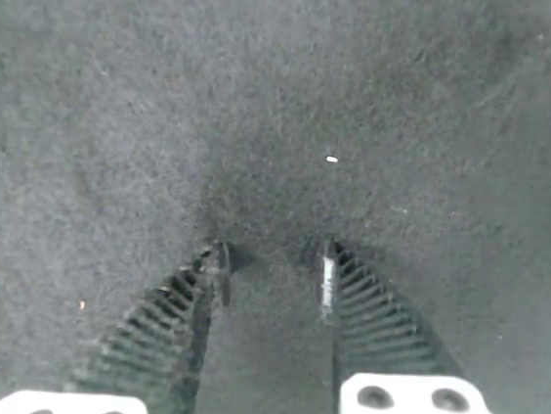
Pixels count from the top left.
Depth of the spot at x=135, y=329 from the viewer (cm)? ~9.2cm
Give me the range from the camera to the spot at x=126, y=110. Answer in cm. ~10.3cm
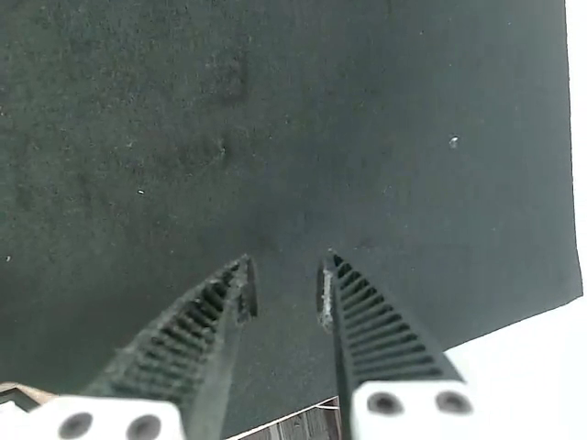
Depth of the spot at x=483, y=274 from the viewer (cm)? ~35.9cm
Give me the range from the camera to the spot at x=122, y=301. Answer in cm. ~25.2cm
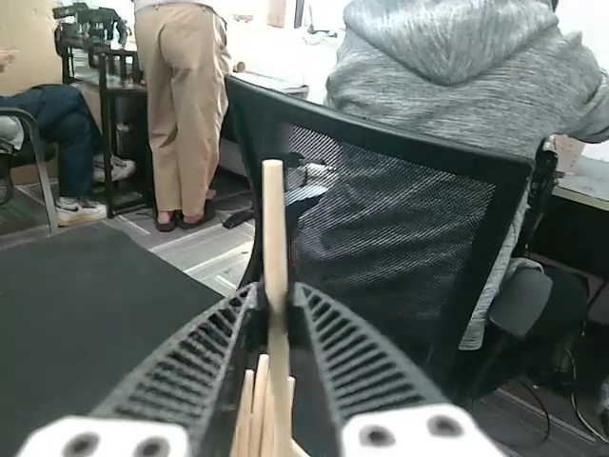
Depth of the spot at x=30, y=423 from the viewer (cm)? ~34.5cm
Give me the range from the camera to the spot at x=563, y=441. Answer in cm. ~119.6cm
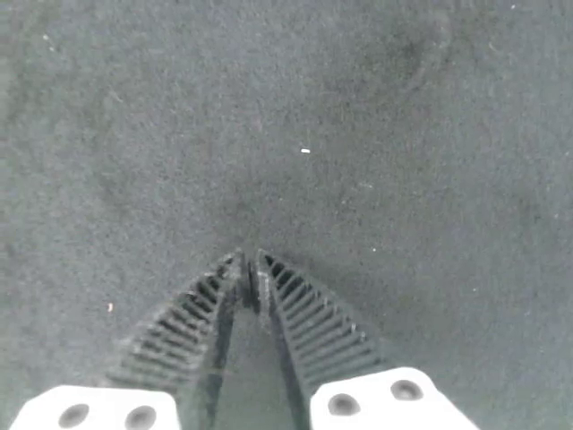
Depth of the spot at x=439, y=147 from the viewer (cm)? ~14.0cm
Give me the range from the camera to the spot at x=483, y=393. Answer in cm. ~15.3cm
